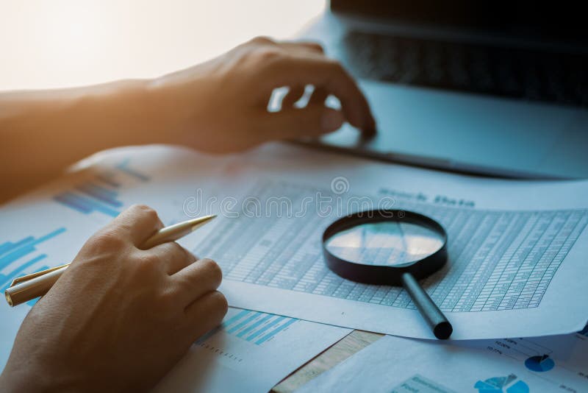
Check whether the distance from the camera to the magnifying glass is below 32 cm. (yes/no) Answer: no
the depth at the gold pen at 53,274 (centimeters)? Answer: 56.7 cm
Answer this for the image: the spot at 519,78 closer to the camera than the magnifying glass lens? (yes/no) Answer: no
